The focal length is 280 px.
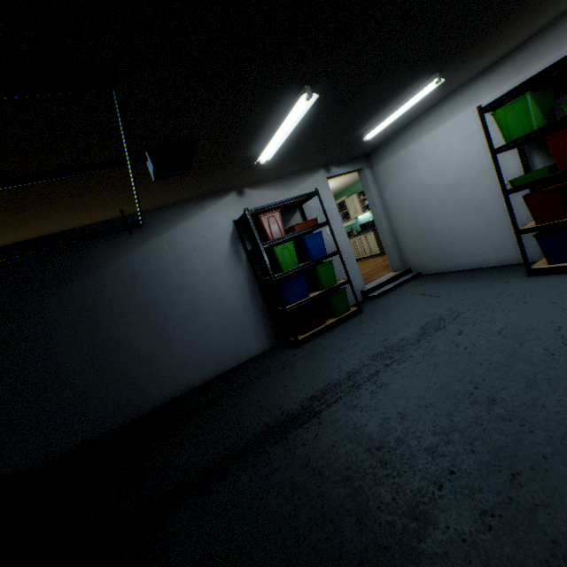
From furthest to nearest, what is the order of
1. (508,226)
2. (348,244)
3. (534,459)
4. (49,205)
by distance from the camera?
1. (348,244)
2. (508,226)
3. (49,205)
4. (534,459)

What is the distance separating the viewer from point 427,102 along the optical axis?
3.80 m

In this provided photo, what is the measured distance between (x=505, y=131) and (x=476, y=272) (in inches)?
76.0

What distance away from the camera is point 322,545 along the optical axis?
1.23 meters

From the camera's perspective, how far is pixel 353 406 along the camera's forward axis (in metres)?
2.12

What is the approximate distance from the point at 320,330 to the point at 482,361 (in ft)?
7.15

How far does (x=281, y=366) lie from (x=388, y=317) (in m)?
1.53

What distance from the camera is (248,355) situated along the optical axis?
13.9ft

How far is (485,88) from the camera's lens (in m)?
3.50

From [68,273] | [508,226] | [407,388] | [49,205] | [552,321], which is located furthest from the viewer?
[508,226]

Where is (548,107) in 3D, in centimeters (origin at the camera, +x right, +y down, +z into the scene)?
(270, -179, 288)

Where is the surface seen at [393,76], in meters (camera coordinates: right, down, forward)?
(1.07, -2.00, 2.74)

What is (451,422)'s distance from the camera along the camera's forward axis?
1624 millimetres

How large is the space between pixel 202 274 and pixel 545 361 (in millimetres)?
3659

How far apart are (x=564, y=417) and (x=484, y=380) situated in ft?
1.56

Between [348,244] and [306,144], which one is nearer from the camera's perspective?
[306,144]

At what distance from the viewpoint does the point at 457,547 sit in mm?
1041

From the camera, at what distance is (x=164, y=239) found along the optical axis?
12.7 feet

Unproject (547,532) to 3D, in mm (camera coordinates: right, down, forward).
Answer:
(921, 868, 990)

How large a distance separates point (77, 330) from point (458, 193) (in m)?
5.49

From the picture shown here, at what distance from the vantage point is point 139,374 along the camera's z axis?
3.64 m

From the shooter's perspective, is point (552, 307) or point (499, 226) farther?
point (499, 226)

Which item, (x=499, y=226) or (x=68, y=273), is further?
(x=499, y=226)
